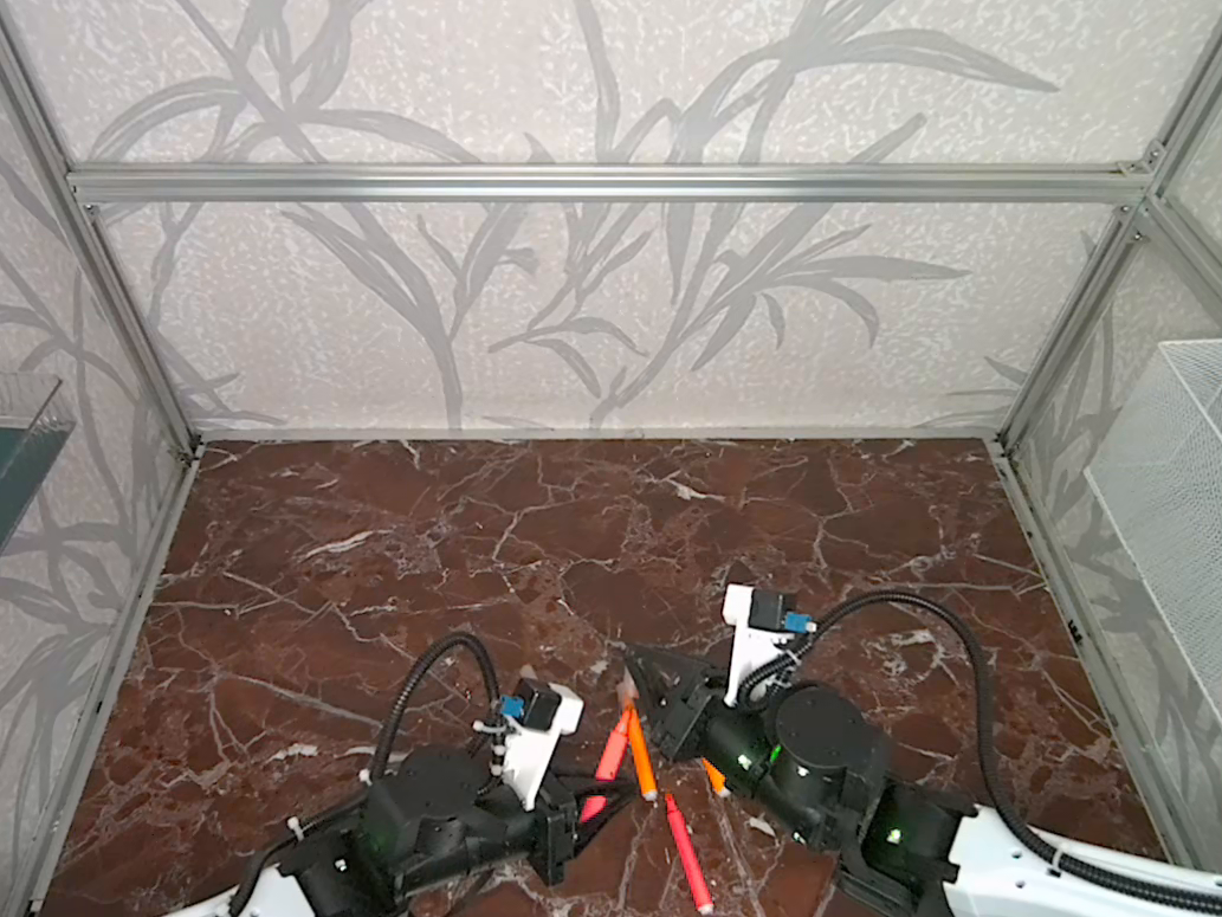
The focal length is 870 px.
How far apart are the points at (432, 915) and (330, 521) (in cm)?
52.0
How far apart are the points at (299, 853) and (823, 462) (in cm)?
87.6
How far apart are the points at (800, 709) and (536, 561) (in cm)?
56.4
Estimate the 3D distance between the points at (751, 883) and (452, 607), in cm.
45.2
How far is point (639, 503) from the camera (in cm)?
116.5
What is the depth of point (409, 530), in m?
1.133
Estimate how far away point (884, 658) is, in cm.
101.6
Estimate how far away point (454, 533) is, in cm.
113.4
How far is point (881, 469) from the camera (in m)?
1.210
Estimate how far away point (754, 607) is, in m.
0.661
